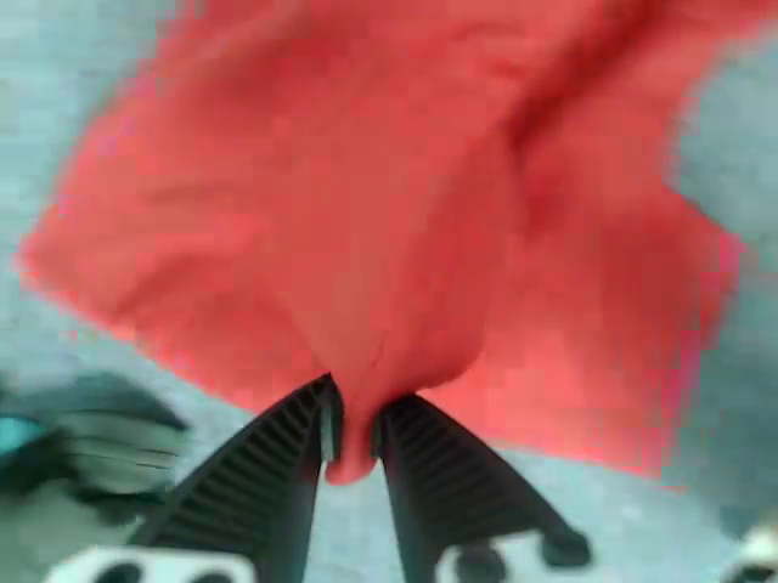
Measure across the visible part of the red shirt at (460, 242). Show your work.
Real size ~ 28.2 cm
Opposite edges: (22, 242), (737, 242)
Size in pixels = 737 - 22 = 715 px
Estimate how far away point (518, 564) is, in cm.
7.3
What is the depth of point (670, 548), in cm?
23.6
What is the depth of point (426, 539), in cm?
8.3
